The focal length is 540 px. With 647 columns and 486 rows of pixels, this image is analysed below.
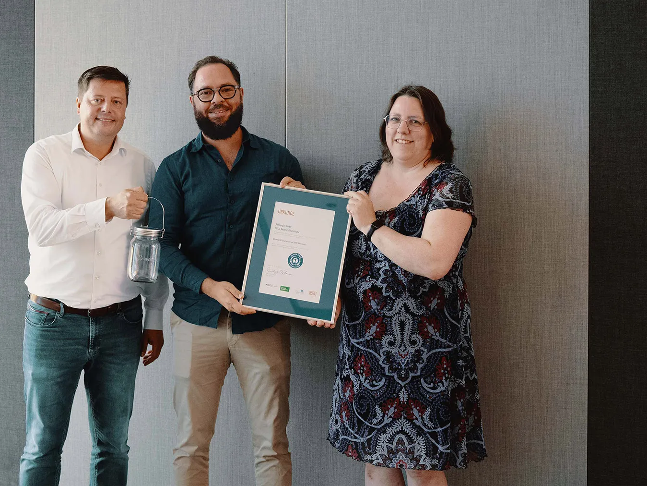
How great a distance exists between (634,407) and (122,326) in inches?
81.1

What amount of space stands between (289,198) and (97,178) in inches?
29.7

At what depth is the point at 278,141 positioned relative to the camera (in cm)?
244

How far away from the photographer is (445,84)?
229 centimetres

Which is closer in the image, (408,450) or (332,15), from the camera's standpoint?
(408,450)

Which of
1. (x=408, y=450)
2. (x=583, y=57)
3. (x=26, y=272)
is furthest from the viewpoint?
(x=26, y=272)

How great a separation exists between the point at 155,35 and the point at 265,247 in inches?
50.0

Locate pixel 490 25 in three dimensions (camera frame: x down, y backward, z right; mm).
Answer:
(-889, -2266, 681)

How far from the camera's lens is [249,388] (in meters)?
2.12

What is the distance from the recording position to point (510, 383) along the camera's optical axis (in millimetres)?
2299

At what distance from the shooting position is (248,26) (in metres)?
2.44

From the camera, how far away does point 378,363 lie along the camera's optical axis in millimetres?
1841

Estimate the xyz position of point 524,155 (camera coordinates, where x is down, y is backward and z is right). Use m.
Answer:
(-0.36, -2.27, 0.82)

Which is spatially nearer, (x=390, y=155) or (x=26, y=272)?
(x=390, y=155)

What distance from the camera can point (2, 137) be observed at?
2.68m

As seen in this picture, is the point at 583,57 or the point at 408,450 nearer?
the point at 408,450

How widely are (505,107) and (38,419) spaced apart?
2190 millimetres

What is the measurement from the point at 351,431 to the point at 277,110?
139 centimetres

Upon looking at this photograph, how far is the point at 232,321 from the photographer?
2.05 metres

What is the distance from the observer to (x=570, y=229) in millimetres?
2259

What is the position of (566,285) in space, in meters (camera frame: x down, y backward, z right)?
(0.17, -2.27, 0.99)

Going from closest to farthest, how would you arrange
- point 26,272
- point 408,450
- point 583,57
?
point 408,450
point 583,57
point 26,272

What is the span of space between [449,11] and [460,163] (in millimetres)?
629
